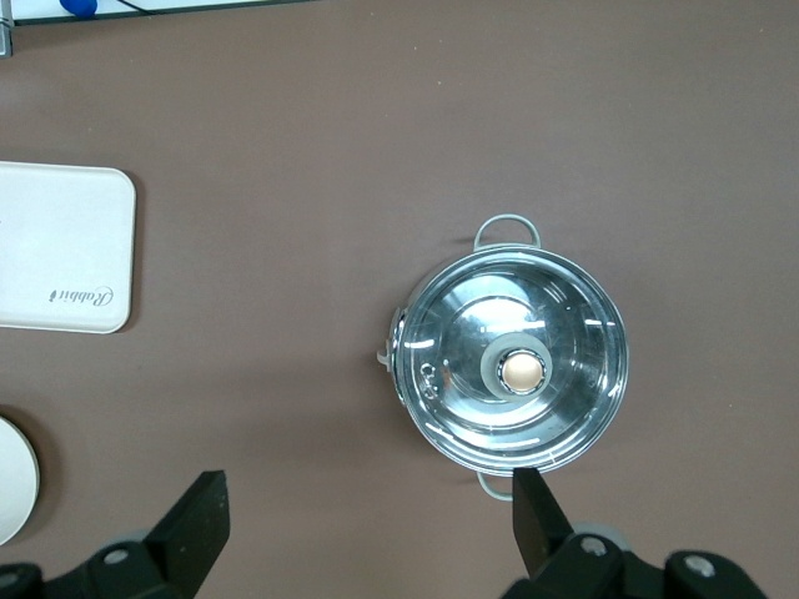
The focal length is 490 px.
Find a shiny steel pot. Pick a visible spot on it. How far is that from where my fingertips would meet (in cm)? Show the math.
Where the fingertips would meet: at (370, 477), depth ~ 16.4 cm
Shiny steel pot: at (509, 366), depth ~ 45.7 cm
Forward = object depth - fingertip depth = 45.7 - 16.4 = 29.3 cm
Right of the fingertips ~ 11.2 cm
Down from the fingertips ~ 0.2 cm
Distance = sqrt(forward**2 + right**2 + down**2) = sqrt(29.3**2 + 11.2**2 + 0.2**2) = 31.4 cm
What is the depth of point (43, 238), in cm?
64.7
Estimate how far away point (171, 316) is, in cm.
64.9
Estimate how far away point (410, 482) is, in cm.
64.4
